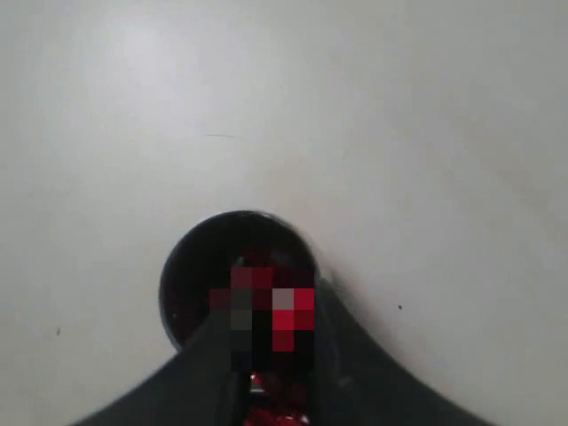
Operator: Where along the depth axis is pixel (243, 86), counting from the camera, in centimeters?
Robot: 28.5 centimeters, roughly.
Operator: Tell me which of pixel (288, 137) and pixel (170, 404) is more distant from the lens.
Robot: pixel (288, 137)
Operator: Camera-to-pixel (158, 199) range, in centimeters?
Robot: Pixel (158, 199) sits about 27.3 centimeters away.
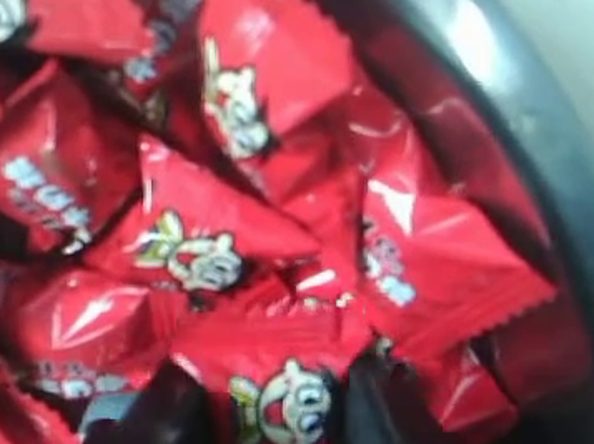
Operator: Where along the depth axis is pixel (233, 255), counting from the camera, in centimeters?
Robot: 11.4 centimeters, roughly.
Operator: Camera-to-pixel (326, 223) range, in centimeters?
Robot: Pixel (326, 223) sits about 10.5 centimeters away.
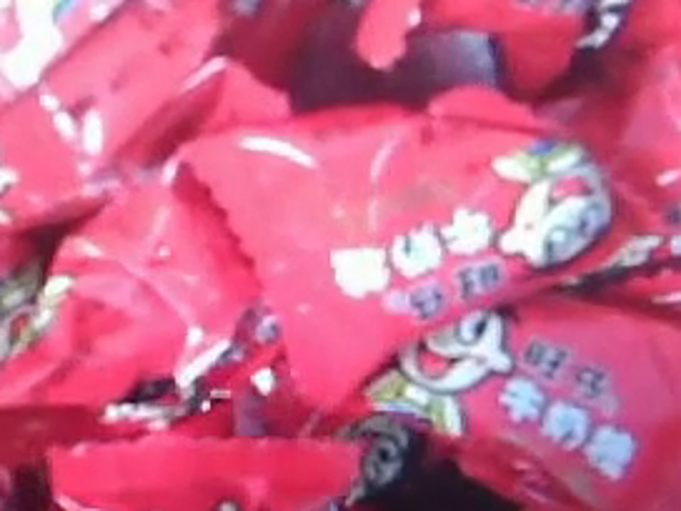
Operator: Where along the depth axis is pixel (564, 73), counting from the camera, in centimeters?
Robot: 12.5 centimeters, roughly.
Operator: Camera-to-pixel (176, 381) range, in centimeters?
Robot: Pixel (176, 381) sits about 12.1 centimeters away.
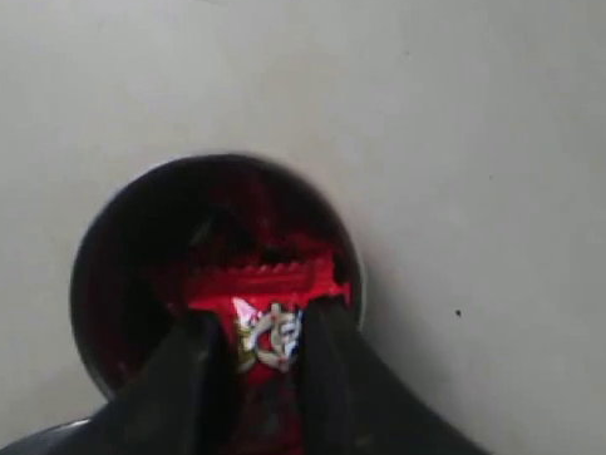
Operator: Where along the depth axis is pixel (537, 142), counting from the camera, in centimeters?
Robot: 21.8 centimeters, roughly.
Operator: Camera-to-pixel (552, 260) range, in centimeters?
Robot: Pixel (552, 260) sits about 21.8 centimeters away.
